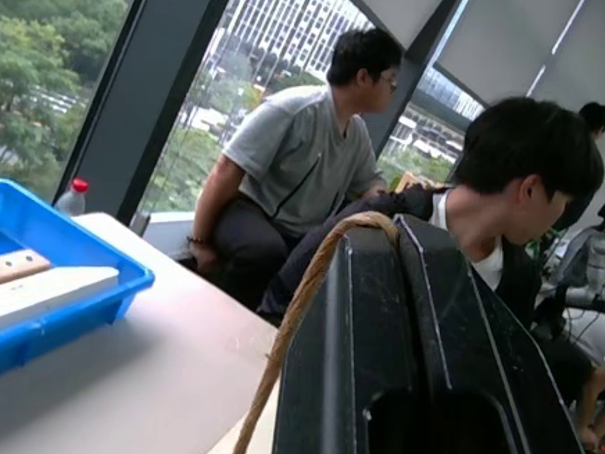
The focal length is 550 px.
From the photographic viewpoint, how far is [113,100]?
1.431 meters

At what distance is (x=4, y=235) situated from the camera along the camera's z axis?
0.689 m

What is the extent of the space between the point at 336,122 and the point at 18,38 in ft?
2.745

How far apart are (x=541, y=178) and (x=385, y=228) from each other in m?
0.799

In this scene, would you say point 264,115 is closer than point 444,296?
No

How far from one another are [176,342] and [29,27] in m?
1.073

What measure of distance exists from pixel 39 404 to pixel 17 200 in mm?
299

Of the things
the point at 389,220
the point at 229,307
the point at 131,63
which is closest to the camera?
the point at 389,220

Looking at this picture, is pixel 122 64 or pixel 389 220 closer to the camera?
pixel 389 220

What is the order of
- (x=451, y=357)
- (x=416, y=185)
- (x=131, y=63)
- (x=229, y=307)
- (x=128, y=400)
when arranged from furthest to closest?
(x=131, y=63), (x=416, y=185), (x=229, y=307), (x=128, y=400), (x=451, y=357)

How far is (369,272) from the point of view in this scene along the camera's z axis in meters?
0.076

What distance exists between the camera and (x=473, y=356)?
0.062 m

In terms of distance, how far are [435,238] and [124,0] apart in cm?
157.5

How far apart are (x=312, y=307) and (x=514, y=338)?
27 mm

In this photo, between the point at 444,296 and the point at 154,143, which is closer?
the point at 444,296

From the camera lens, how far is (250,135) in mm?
1500

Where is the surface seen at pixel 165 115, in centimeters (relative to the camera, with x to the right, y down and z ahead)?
(-34.7, -28.3, 141.2)

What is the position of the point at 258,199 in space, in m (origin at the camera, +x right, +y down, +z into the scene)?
(-0.128, -0.082, 1.613)

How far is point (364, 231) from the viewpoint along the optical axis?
0.282ft

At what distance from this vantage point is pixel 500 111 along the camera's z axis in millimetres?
828

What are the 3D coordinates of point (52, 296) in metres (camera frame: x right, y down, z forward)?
(-0.229, 0.063, 0.521)

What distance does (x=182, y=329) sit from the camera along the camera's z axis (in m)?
0.688

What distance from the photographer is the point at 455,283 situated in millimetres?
71
